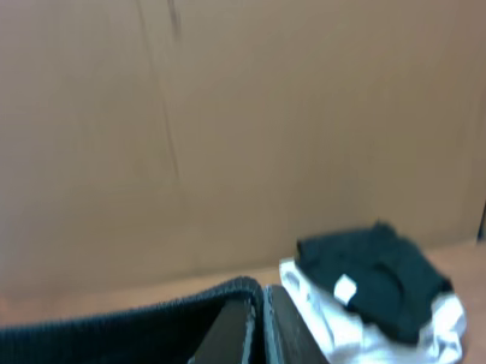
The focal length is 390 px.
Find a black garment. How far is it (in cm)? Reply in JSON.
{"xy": [365, 254], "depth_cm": 68.4}
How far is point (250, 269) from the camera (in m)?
0.893
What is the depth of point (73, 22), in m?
0.593
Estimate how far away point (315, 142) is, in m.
0.754
